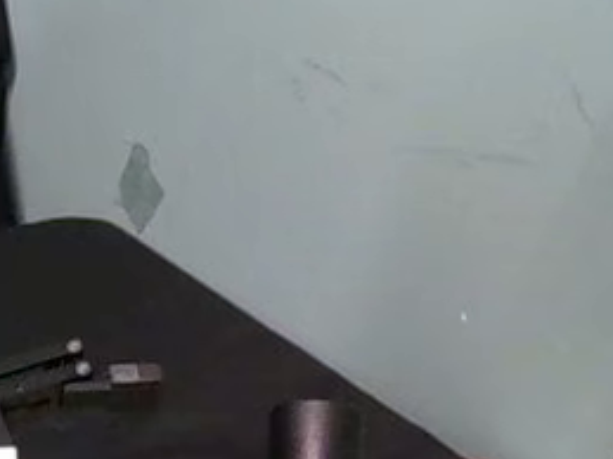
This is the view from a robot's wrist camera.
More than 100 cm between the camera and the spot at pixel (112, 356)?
No
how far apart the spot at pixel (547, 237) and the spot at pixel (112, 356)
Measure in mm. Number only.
287
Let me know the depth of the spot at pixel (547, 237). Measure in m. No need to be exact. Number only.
0.44
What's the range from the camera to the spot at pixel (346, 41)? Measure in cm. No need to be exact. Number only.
52
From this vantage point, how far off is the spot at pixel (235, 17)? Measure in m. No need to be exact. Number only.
0.59
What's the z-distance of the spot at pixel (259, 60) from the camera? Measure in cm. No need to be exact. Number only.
58
